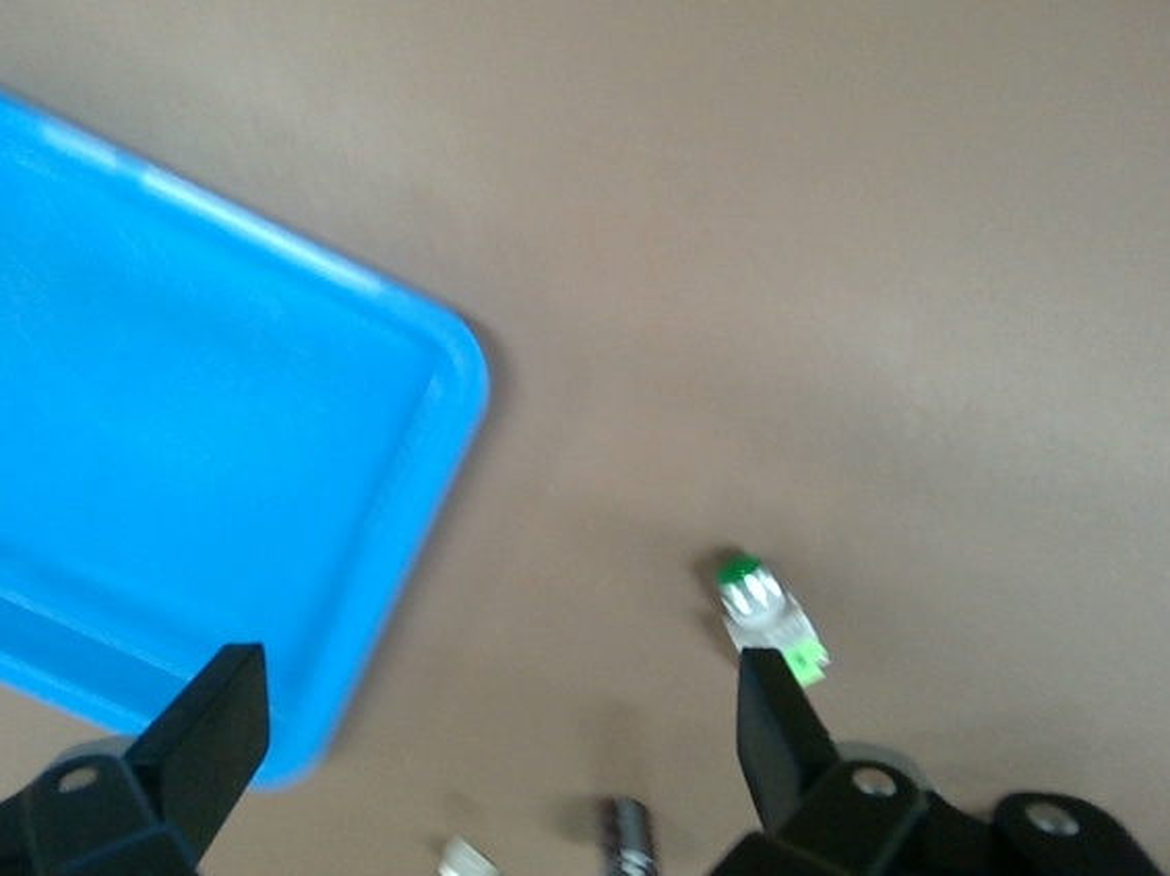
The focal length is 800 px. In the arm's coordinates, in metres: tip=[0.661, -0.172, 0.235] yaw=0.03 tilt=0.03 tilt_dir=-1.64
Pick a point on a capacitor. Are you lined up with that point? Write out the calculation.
Capacitor: at (625, 835)
Where the gripper would land: (533, 456)
Offset right in the picture ~ 0.043 m
Offset up in the picture ~ -0.189 m
Picture right, in the arm's axes = (cos(yaw), sin(yaw)) = (cos(0.03), sin(0.03)) = (1.000, 0.030)
Picture up, in the arm's axes = (-sin(yaw), cos(yaw)) = (-0.030, 1.000)
Move = offset right * picture right + offset up * picture up = 0.043 * (1.000, 0.030) + (-0.189) * (-0.030, 1.000) = (0.049, -0.188) m
Target = tip + move = (0.661, -0.172) + (0.049, -0.188) = (0.710, -0.360) m
Length of the move = sqrt(0.049**2 + (-0.188)**2) = 0.194 m
Lined up (within 0.02 m)? 0.194 >= 0.02, so no
